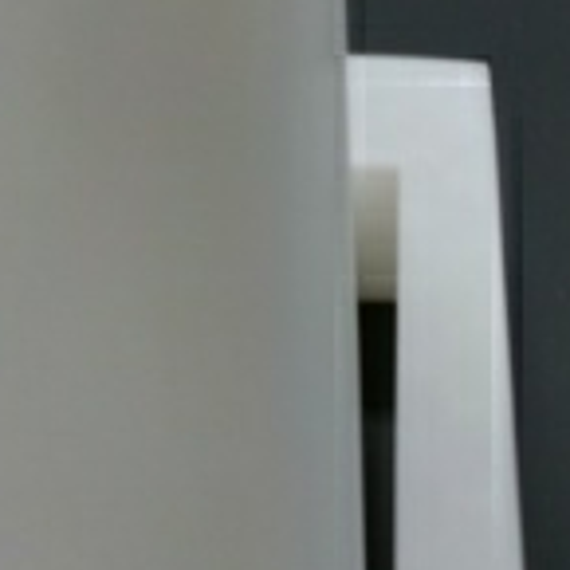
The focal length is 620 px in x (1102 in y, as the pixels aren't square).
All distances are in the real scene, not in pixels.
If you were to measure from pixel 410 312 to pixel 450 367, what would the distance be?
10 mm

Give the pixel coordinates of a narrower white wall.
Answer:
(438, 395)

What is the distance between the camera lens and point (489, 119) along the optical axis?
135 millimetres

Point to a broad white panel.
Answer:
(112, 237)

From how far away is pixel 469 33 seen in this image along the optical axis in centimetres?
17.6

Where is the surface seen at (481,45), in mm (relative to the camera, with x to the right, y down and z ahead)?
(57, -39, 174)

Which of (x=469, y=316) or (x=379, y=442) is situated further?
(x=379, y=442)

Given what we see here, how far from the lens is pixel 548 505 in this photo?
129mm

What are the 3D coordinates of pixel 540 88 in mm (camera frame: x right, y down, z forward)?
(71, -31, 166)

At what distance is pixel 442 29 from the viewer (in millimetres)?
177

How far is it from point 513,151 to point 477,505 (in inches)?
2.94

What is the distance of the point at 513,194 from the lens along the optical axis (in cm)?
15.7

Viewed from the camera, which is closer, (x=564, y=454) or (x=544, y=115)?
(x=564, y=454)

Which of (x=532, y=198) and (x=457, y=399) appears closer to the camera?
(x=457, y=399)

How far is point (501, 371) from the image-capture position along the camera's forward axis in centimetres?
11.3

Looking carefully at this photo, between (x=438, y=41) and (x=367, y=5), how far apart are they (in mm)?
22

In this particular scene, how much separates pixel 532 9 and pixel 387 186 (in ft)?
0.234

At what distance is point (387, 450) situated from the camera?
0.475 feet

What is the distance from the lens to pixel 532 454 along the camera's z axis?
134mm
